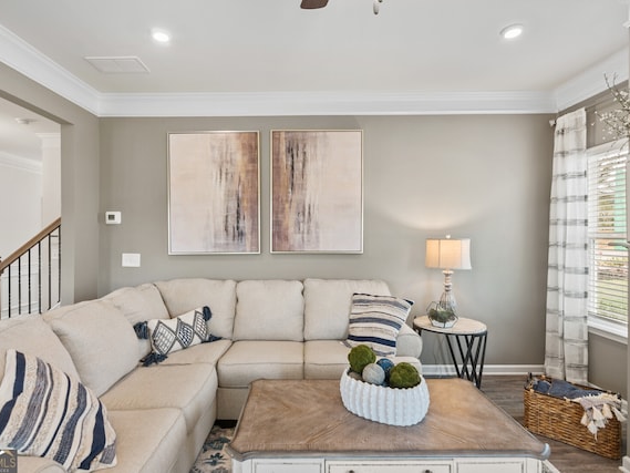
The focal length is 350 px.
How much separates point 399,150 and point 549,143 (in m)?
1.44

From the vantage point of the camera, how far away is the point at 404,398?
1.55 m

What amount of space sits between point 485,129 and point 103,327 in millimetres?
3580

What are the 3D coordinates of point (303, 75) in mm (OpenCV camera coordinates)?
(-98, -1348, 2893)

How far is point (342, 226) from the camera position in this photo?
3.33m

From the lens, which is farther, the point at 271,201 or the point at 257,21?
the point at 271,201

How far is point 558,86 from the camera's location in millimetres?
3212

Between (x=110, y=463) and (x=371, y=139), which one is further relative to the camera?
(x=371, y=139)

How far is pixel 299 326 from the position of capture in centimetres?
297

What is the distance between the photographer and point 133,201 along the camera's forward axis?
10.9ft

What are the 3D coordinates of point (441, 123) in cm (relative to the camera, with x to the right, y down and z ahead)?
(121, -109, 339)

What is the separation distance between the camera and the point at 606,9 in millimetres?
2131

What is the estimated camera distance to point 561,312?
123 inches

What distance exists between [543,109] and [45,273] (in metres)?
6.97

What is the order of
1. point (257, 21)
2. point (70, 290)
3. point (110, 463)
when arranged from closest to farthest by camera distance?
point (110, 463) < point (257, 21) < point (70, 290)

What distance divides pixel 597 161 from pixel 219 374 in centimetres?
349

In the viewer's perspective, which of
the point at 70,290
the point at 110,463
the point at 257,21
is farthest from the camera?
the point at 70,290

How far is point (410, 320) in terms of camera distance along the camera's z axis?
11.1ft

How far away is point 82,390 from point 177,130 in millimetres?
2582

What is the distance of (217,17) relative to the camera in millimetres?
2091

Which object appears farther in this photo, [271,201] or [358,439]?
[271,201]

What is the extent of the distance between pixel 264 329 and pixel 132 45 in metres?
2.37

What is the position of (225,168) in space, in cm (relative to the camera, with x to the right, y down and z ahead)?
(-87, -66, 331)
